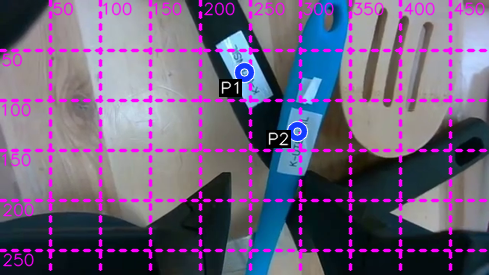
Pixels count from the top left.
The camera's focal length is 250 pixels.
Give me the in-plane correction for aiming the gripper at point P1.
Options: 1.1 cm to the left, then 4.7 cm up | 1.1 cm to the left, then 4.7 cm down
1.1 cm to the left, then 4.7 cm up
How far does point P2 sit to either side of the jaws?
0.9 cm to the right
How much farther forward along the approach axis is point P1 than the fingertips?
0.7 cm
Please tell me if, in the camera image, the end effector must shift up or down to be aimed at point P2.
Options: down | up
up
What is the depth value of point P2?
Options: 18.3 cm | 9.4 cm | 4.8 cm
9.4 cm
